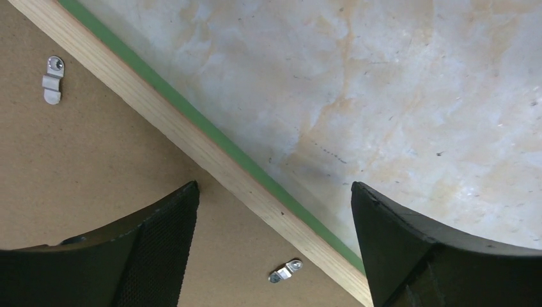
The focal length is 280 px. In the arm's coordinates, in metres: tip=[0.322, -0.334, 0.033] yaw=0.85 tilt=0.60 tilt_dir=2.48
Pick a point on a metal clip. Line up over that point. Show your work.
Metal clip: pixel (53, 76)
Where the gripper would land: (276, 184)
Gap right in the picture ≈ -0.112 m
Gap up in the picture ≈ 0.059 m
Picture right, in the arm's axes = (cos(yaw), sin(yaw)) = (cos(0.85), sin(0.85)) = (0.660, 0.751)
Picture up, in the arm's axes = (-sin(yaw), cos(yaw)) = (-0.751, 0.660)
Move = gap right × picture right + gap up × picture up = -0.112 × (0.660, 0.751) + 0.059 × (-0.751, 0.660) = (-0.118, -0.045) m
Goal = tip + move = (0.322, -0.334) + (-0.118, -0.045) = (0.204, -0.379) m
Length of the move = √((-0.118)² + (-0.045)²) = 0.126 m
Lined up already (within 0.02 m)? 0.126 ≥ 0.02, so no
